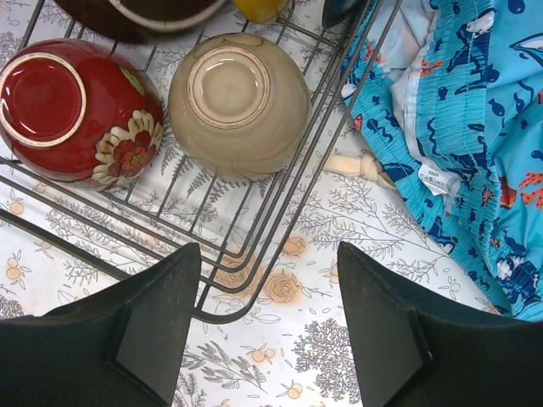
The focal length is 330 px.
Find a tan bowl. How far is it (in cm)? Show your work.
Pixel: (240, 105)
Edge pixels: (175, 73), (302, 136)
Size in pixels = sqrt((302 - 175)^2 + (136 - 73)^2) = 142 px
Real size ≈ 9.7 cm
Distance from the camera = focal length * real size / size in pixels = 330 * 9.7 / 142 = 22.5 cm
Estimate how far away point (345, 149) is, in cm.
29.2
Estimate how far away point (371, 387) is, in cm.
10.0
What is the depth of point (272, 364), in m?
0.304
